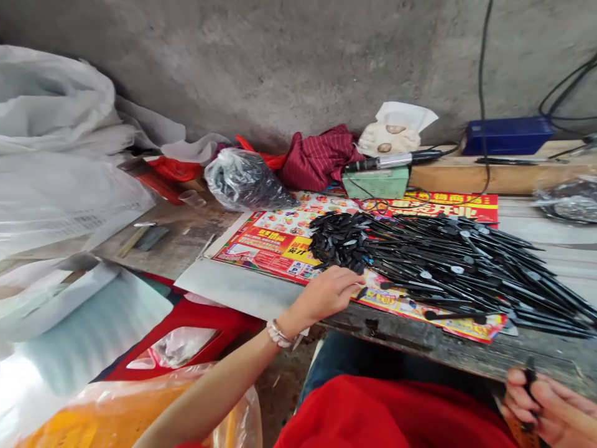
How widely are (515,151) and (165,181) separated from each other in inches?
39.24

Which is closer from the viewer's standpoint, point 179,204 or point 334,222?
point 334,222

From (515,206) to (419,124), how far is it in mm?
337

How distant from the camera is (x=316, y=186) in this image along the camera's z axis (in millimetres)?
542

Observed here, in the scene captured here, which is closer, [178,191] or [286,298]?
[286,298]

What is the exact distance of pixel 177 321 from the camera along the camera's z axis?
67.3 cm

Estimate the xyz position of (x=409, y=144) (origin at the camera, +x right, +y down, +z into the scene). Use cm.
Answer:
(27.9, -26.5, 45.9)

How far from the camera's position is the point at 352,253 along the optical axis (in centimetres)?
40.9

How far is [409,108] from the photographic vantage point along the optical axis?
1.421 ft

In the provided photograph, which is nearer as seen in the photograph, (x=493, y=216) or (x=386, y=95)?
(x=493, y=216)

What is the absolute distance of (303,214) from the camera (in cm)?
56.0

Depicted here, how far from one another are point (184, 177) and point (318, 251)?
0.608 m

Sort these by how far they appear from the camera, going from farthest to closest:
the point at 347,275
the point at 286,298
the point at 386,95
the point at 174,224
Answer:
the point at 174,224 > the point at 386,95 > the point at 286,298 > the point at 347,275

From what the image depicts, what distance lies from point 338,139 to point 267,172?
20.8 centimetres

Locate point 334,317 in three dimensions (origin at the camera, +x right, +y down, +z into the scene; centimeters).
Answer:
(6.2, 21.0, 32.8)

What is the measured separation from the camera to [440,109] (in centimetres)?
42.2

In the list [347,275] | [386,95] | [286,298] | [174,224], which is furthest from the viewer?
[174,224]

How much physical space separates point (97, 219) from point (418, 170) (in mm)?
1157

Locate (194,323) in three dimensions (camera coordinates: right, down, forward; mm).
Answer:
(-353, 456, 724)

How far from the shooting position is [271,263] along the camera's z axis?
466 millimetres

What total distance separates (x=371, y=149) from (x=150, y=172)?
69.4 centimetres

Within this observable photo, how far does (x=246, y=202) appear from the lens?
0.530 meters

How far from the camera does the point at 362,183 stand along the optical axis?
47.9cm
